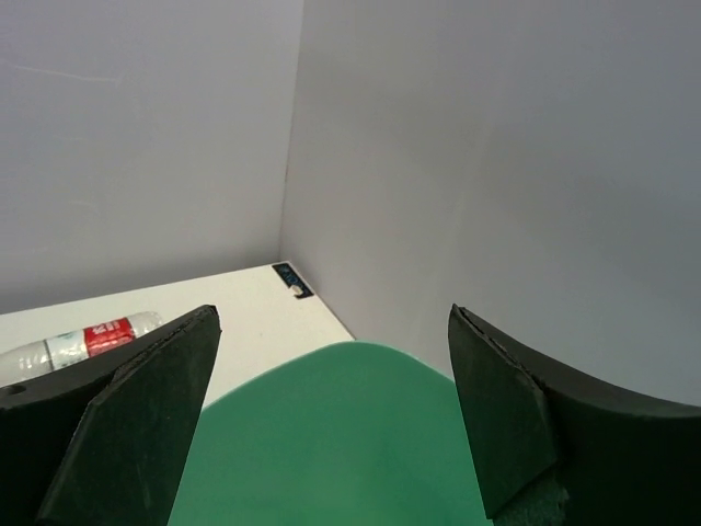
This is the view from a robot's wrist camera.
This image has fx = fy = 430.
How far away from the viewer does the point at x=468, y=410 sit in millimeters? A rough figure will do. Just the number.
126
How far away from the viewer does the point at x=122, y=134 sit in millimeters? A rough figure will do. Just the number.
596
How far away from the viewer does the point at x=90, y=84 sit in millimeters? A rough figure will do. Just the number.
545
